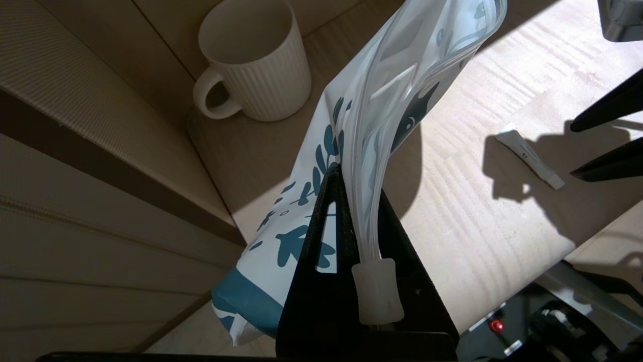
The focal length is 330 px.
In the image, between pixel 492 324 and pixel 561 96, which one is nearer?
pixel 561 96

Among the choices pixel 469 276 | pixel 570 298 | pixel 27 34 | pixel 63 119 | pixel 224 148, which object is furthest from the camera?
pixel 570 298

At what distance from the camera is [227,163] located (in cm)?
35.8

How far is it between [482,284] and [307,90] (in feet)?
0.846

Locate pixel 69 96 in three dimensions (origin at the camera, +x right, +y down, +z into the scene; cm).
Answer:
(-13.3, -4.7, 17.1)

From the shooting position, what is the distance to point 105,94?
222 mm

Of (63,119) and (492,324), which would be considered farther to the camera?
(492,324)

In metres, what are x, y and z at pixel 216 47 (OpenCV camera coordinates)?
(-0.098, -0.132, 0.308)

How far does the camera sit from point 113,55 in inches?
11.10

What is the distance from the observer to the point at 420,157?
326 mm

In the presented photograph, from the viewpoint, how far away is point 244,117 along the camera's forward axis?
1.234 ft

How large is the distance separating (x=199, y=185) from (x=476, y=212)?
25.6cm

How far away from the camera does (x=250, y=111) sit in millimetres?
347

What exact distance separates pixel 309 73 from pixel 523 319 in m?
0.708

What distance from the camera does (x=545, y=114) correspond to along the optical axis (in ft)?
1.056

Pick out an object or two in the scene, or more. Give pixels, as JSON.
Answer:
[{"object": "printed bag", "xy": [386, 100]}]

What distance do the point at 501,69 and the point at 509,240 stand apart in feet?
0.611

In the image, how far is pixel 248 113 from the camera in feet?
1.161
